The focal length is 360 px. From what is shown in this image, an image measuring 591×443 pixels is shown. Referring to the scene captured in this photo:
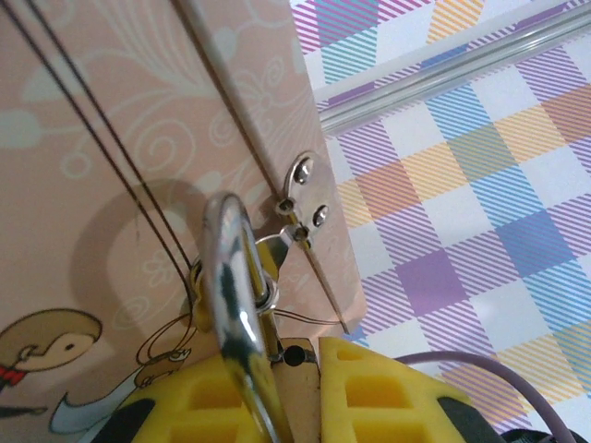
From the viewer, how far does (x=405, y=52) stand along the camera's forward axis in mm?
607

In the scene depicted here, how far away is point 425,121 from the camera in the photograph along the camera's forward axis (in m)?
0.674

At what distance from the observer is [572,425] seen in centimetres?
51.0

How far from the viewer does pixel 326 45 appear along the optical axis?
531 millimetres

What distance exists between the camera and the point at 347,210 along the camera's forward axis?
65.5cm

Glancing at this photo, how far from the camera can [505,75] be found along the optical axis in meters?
0.671

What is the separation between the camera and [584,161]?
0.605 metres

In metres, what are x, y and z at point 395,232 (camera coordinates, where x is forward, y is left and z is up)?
(0.629, -0.183, -0.016)

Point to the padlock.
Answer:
(301,392)

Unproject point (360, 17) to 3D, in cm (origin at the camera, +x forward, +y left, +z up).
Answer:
(50.4, -9.9, 28.8)

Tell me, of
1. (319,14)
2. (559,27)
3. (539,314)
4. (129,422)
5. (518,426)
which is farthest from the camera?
(559,27)

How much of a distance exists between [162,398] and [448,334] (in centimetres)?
59.4

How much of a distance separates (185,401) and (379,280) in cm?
57.6

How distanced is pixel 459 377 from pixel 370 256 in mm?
228

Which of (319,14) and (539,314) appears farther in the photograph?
(539,314)

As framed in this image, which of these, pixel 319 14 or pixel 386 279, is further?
pixel 386 279

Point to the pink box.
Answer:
(111, 138)

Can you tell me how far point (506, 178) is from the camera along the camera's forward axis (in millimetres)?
620

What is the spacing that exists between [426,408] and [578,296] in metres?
0.652
